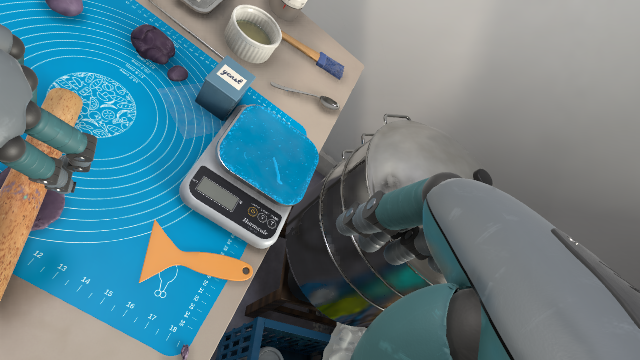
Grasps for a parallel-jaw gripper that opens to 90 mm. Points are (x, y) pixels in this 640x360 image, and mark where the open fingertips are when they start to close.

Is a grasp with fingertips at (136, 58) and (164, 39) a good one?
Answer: Yes

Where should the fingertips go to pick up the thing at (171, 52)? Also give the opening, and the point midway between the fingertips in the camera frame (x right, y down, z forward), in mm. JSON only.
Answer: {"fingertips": [[128, 31], [173, 64]], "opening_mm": 73, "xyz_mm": [-243, -190, 565]}

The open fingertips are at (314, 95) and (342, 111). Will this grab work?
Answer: Yes

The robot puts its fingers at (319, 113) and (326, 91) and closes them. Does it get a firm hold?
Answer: Yes

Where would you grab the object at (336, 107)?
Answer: [[310, 94], [345, 112]]

